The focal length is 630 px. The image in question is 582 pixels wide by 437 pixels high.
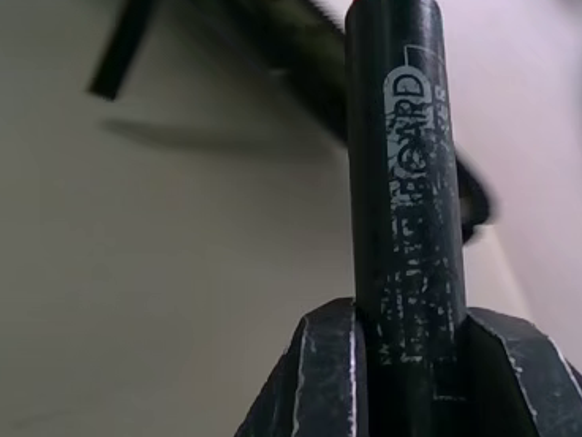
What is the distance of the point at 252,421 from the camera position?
0.222ft

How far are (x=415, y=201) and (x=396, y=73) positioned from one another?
24 millimetres

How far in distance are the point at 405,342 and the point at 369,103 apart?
4.2cm

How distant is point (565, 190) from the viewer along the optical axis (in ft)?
1.123

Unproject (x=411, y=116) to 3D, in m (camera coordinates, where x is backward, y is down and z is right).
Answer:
(-0.101, -0.017, 0.020)

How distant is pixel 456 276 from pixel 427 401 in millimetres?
21

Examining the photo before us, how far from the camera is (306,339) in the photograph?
8.3 cm

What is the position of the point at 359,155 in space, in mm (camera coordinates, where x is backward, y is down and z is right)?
(-103, -10, 11)

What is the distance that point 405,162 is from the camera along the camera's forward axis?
0.098 meters

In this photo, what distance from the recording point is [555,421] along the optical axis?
6.1cm

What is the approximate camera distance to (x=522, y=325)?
3.35 inches

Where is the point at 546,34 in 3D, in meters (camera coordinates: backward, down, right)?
(-0.424, -0.129, 0.178)

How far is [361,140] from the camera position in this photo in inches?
4.08

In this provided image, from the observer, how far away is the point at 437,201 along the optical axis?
9.6 centimetres

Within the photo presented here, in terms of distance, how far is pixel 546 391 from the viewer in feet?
0.216
